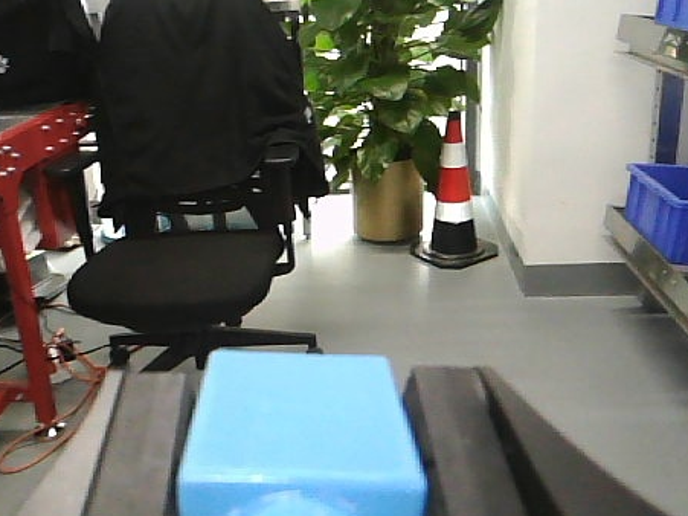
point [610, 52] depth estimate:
2.14 m
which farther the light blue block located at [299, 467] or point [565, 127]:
point [565, 127]
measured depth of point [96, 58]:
1.97 m
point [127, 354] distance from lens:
2.24 m
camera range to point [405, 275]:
2.65 m
